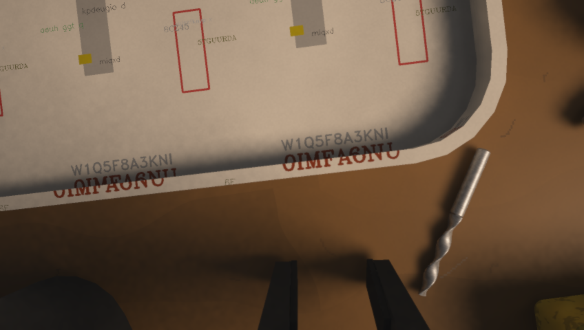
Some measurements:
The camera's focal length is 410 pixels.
How far is point column 148, row 62 from where the picture was taken, in m? Use a full sentence.
The picture puts point column 148, row 62 at a depth of 0.152 m.

What's the z-distance of point column 252, row 60 from the camera, in m? Use a full sentence.
The range from the camera to point column 252, row 60 is 0.150 m.

From the camera, how far is point column 383, row 95, in m? Use a full sentence.
The estimated depth of point column 383, row 95 from the camera is 0.148 m.

Is the gap between the camera and point column 412, row 247 smaller than 0.33 m?
yes

what depth is point column 519, row 3 at
(Unit: m) Use a full sentence.
In camera coordinates, point column 519, row 3 has a depth of 0.148 m.

Please compute the straight-line distance between point column 212, row 18 and point column 74, row 86. (Unit: m) Use a full sentence.
The 3D distance between point column 212, row 18 and point column 74, row 86 comes to 0.058 m.

